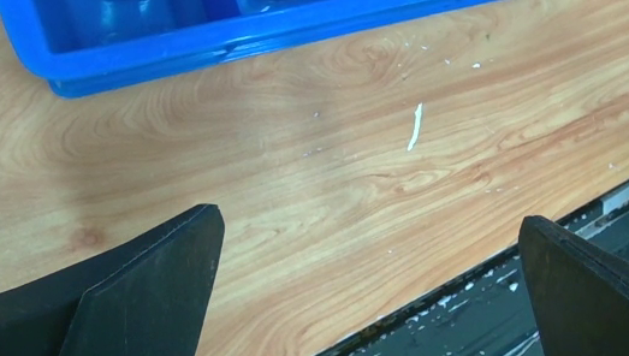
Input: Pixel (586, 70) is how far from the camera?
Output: around 41.5 centimeters
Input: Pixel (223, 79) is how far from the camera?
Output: around 30.3 centimeters
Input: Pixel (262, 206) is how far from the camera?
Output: around 31.2 centimeters
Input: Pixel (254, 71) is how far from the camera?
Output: around 31.0 centimeters
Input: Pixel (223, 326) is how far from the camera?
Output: around 30.4 centimeters
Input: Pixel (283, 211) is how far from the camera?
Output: around 31.6 centimeters
